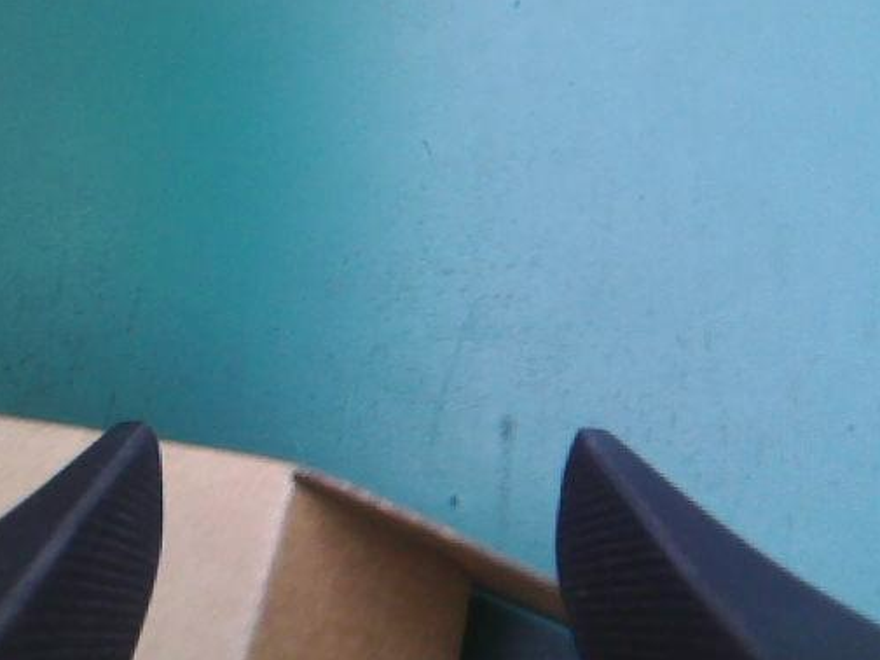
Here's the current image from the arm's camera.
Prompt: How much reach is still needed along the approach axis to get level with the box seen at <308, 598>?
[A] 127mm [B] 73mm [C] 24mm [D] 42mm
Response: [B]

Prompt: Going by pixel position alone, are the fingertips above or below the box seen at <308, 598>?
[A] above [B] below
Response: [A]

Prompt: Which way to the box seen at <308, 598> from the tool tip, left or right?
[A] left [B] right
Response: [A]

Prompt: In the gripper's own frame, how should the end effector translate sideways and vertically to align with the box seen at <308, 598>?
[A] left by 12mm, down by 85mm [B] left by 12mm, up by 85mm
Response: [A]

